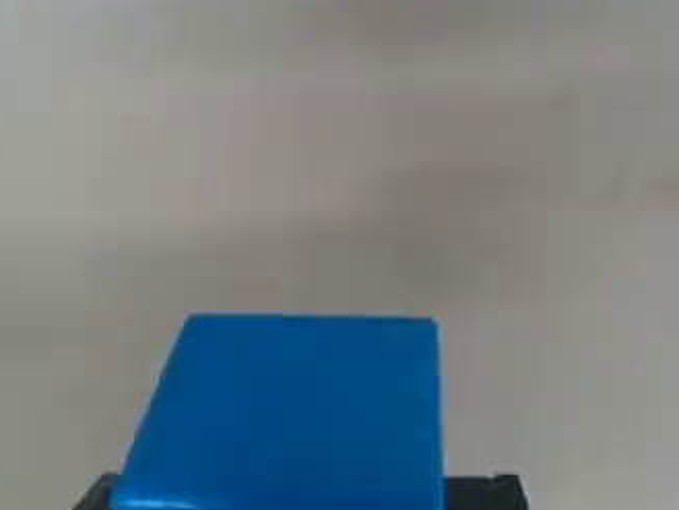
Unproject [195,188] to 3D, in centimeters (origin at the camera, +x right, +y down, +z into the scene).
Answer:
(-5.7, -2.6, 31.8)

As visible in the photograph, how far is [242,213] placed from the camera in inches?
12.69

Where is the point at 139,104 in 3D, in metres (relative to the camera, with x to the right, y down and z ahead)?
(-0.075, -0.057, 0.303)

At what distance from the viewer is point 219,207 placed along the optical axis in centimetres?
32.1

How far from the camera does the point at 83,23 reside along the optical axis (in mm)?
289

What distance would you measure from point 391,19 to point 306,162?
0.207 ft

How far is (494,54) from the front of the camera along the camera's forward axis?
11.64 inches

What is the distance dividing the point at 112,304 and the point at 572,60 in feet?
0.690

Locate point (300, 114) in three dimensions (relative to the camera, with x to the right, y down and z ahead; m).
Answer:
(-0.015, -0.054, 0.305)

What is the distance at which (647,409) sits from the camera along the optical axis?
36.7 centimetres

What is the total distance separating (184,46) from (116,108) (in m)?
0.036

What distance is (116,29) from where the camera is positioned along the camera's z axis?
0.291 meters

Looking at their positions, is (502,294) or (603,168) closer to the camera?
(603,168)

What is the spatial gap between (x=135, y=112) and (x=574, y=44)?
0.167 meters

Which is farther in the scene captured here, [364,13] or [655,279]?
[655,279]

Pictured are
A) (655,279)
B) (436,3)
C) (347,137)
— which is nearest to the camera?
(436,3)

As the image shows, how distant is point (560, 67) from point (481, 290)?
0.097 meters

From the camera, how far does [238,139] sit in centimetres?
30.9

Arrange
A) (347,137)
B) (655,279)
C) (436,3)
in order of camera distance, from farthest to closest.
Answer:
1. (655,279)
2. (347,137)
3. (436,3)

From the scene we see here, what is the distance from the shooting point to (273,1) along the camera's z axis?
0.287 m

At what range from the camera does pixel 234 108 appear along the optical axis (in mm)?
304

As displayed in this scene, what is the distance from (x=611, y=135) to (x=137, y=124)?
0.184 m
